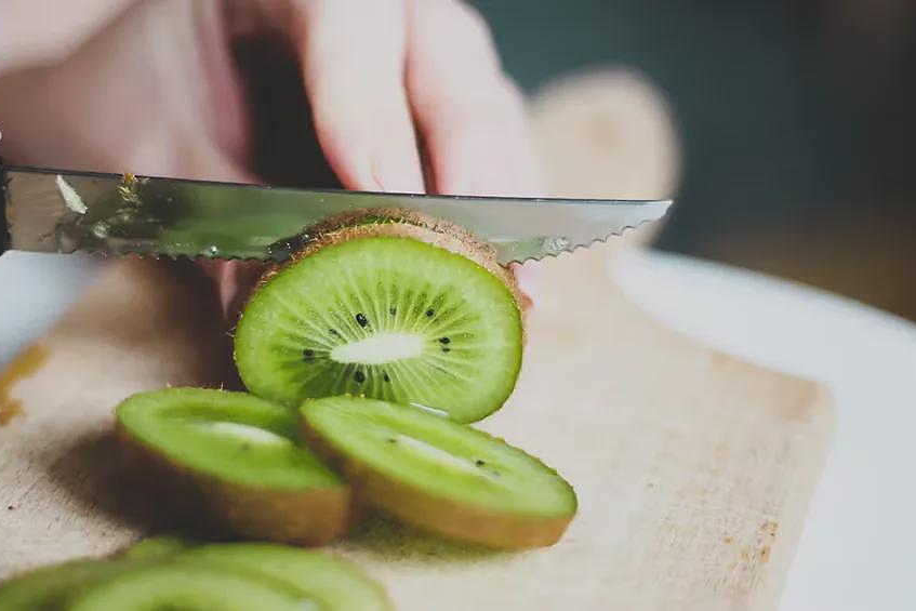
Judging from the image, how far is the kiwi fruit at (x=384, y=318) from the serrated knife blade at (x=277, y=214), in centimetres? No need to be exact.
Just about 3 cm.
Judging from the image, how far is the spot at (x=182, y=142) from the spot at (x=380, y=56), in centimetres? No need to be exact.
Just about 7 cm.
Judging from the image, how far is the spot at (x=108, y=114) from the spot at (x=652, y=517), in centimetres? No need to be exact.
Just about 18 cm.
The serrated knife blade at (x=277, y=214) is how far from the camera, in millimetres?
It's about 299 mm away.
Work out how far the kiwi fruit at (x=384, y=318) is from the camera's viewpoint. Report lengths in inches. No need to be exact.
That's 11 in.
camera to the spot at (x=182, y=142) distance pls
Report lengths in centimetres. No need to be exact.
Around 39 cm.
